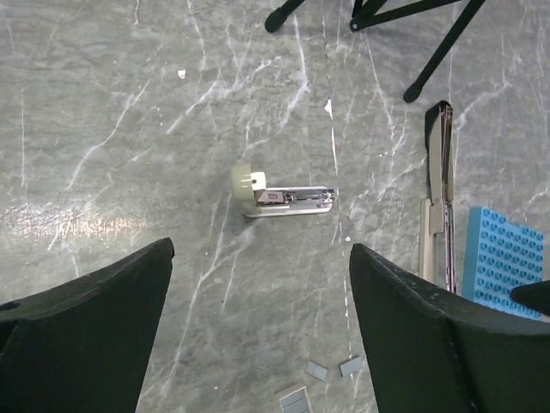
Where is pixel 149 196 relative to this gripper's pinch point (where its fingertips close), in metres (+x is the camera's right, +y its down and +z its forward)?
(-0.113, -0.029, 0.171)

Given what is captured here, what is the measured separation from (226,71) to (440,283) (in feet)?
1.162

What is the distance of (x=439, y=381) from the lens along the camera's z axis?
7.0 cm

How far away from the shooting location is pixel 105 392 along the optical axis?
0.299ft

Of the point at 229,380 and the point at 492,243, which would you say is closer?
the point at 229,380

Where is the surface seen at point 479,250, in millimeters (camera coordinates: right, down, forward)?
(272, 56, 442)

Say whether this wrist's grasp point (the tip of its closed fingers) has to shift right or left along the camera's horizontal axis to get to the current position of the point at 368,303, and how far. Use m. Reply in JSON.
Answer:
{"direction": "right", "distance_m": 0.040}

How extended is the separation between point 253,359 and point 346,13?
446 mm

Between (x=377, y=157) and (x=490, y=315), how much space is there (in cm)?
37.8

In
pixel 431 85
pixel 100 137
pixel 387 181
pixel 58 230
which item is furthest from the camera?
pixel 431 85

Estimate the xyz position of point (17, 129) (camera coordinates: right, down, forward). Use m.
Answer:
(-0.223, -0.069, 0.290)

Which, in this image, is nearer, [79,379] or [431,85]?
[79,379]

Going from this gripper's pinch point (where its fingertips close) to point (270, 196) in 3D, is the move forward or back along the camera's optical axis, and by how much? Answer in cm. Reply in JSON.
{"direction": "forward", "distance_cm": 17.5}

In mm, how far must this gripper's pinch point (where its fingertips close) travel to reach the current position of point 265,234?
208

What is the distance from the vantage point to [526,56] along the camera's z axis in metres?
0.591

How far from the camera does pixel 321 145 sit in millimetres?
402

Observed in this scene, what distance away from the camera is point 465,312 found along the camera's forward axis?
7.4 centimetres

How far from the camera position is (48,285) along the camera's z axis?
279 mm

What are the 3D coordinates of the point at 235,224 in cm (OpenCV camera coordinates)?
(-3.9, 1.7, 34.7)

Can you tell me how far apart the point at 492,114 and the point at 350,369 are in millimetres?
453

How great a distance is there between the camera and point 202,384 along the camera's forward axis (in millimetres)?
310

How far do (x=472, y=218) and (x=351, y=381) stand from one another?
0.914 feet

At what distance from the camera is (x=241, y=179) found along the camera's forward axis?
0.239 m

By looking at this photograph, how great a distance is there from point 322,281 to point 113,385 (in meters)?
0.295

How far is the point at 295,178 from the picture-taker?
0.381 m

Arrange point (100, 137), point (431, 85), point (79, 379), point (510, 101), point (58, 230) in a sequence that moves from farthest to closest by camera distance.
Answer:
point (510, 101) > point (431, 85) > point (100, 137) > point (58, 230) > point (79, 379)
